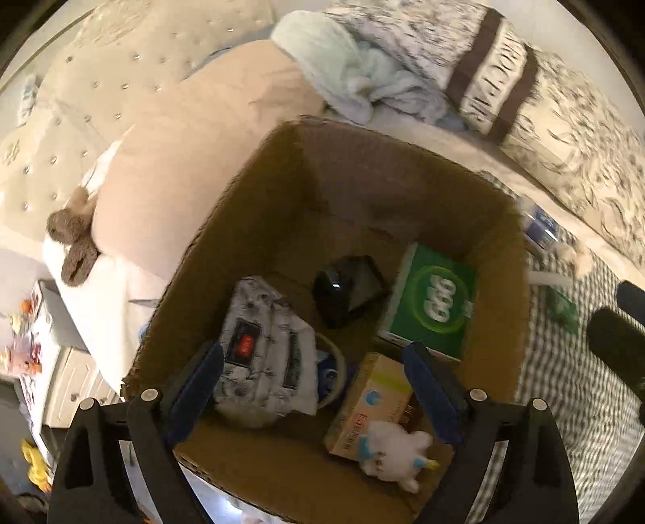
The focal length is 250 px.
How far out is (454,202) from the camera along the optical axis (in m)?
0.199

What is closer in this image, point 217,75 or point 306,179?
point 306,179

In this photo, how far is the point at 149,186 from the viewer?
260mm

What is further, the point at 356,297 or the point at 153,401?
the point at 356,297

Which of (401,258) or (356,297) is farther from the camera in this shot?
(401,258)

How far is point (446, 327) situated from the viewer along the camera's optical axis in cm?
18.5

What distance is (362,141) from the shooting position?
0.190 metres

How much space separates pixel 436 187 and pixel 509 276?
102 millimetres

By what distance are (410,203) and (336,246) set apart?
10.7cm

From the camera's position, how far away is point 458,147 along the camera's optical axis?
37.7 centimetres

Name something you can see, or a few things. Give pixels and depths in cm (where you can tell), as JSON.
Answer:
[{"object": "glossy black case", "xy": [348, 288], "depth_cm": 23.4}, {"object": "green carton", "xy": [433, 302], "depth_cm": 19.3}, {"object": "fluffy white plush toy", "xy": [393, 448]}]

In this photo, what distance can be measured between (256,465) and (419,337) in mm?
158

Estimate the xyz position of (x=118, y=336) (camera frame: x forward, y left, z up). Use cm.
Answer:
(29.1, 30.4, -9.4)

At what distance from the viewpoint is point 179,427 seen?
2.37 inches

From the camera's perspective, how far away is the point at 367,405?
0.193m

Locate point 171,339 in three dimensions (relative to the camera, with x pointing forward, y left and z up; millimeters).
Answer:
(147, 97, -44)

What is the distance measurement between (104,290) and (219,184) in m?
0.294

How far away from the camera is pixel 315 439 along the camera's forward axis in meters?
0.219
